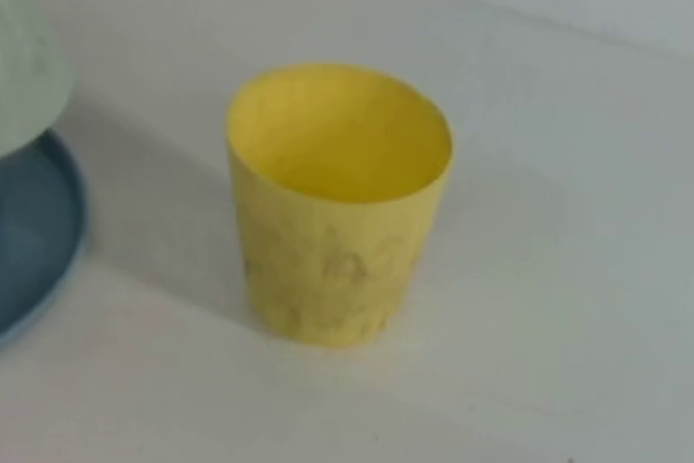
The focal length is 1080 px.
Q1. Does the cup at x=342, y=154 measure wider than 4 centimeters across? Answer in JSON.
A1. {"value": true}

